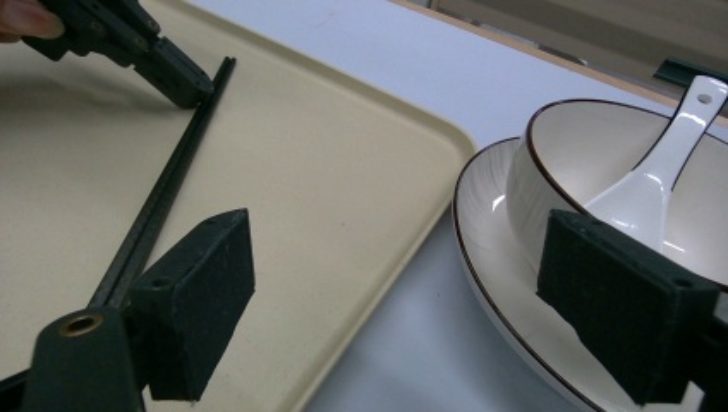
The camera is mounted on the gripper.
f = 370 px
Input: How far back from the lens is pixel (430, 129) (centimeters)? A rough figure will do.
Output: Somewhere near 26 centimeters.
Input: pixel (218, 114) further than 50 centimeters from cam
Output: No
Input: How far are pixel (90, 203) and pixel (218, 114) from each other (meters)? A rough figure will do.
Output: Around 0.10 meters, point to point.
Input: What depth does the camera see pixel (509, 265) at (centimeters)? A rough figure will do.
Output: I'd say 18 centimeters.
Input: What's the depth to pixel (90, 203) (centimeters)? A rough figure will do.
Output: Close to 18 centimeters.
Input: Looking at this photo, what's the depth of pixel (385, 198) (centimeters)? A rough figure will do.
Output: About 21 centimeters.
